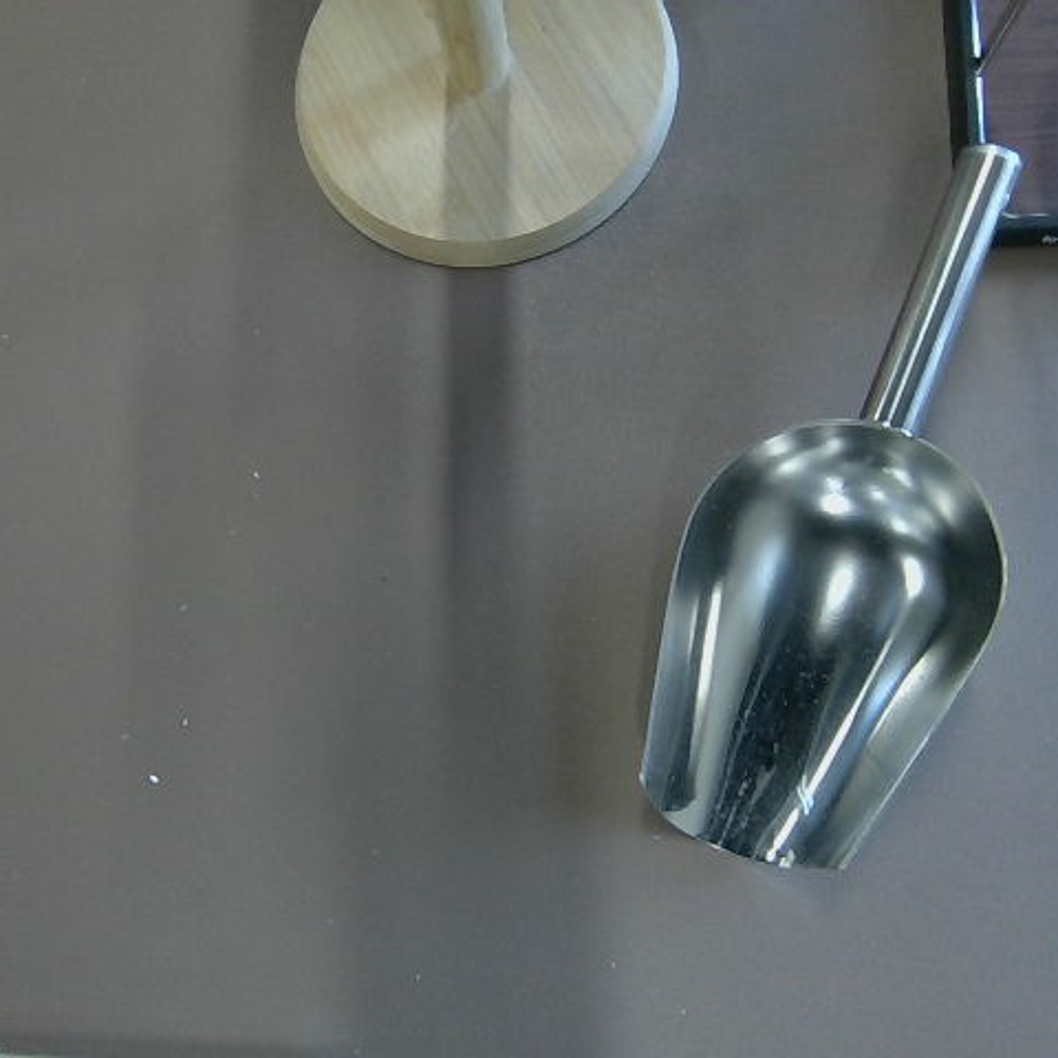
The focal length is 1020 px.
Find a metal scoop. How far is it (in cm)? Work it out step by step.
Pixel: (838, 571)
Edge pixels: (753, 445), (1004, 570)
Size in pixels = √((1004 − 753)² + (570 − 445)²) = 280 px
Real size ≈ 8.4 cm
Depth = focal length × real size ÷ size in pixels = 1020 × 8.4 ÷ 280 = 30.6 cm
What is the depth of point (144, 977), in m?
0.365
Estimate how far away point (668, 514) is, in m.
0.370
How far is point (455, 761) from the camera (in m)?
0.364
